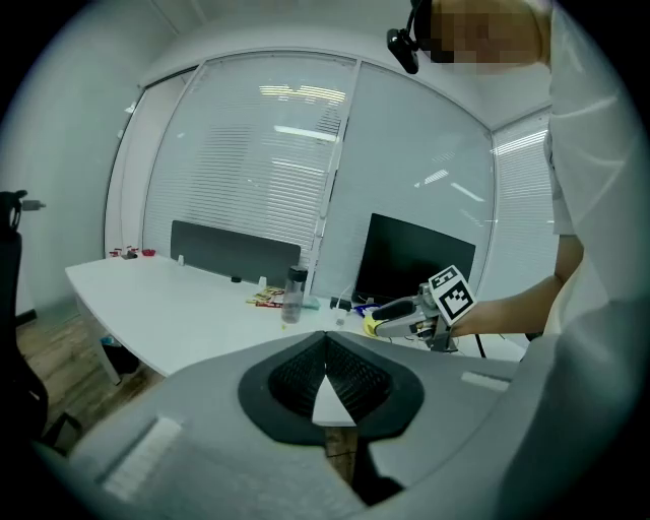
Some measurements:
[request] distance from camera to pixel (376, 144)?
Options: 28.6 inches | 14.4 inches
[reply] 28.6 inches
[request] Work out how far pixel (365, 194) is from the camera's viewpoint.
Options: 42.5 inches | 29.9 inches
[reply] 29.9 inches
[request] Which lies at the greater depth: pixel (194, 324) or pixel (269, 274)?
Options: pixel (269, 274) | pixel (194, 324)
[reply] pixel (269, 274)
